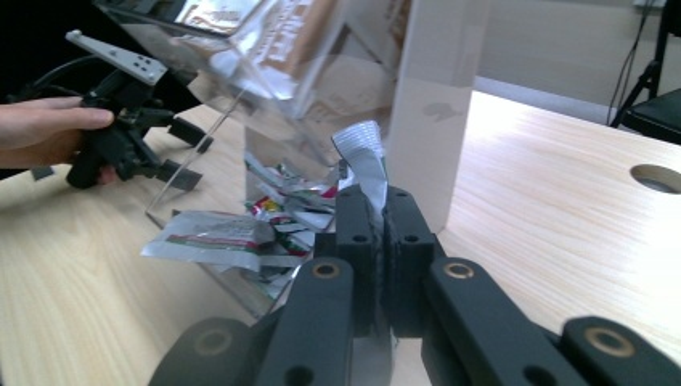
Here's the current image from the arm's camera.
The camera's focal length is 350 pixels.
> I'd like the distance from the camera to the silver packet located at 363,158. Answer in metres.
0.119 metres.
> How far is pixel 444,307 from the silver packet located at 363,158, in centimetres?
6.3 centimetres.
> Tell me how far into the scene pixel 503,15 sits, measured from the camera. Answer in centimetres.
162.5 centimetres.
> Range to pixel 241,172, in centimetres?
40.5 centimetres.
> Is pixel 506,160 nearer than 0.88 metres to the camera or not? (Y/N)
Y.
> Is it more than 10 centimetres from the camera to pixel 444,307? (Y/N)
N.
